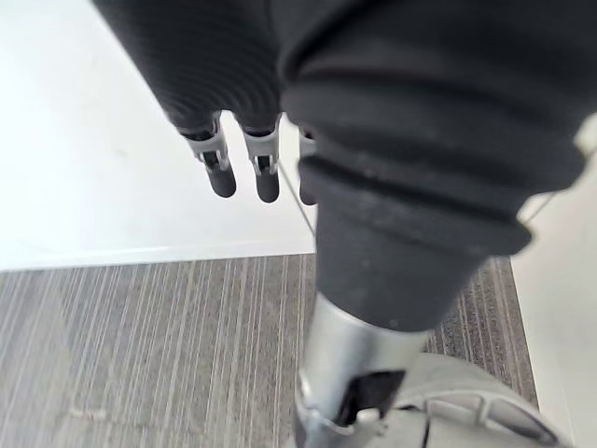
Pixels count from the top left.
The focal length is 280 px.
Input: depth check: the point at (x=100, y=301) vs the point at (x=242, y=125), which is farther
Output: point at (x=100, y=301)
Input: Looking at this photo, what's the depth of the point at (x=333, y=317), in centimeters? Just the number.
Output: 7.5
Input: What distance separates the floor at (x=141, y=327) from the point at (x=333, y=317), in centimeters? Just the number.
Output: 79.2
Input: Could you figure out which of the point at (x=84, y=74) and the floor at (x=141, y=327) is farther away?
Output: floor at (x=141, y=327)
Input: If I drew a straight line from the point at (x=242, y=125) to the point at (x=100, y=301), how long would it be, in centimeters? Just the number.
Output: 86.6
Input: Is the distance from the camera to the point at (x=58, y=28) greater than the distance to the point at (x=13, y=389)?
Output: no
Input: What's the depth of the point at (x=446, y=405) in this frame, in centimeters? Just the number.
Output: 18.7
